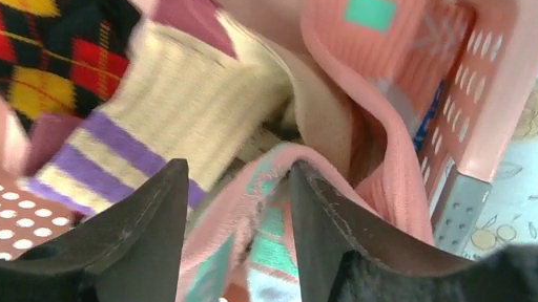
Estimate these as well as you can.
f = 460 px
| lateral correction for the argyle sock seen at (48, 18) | left |
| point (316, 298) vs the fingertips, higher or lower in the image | lower |
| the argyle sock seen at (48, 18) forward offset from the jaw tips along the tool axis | 0.130 m |
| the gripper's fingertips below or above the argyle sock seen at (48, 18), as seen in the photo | below |
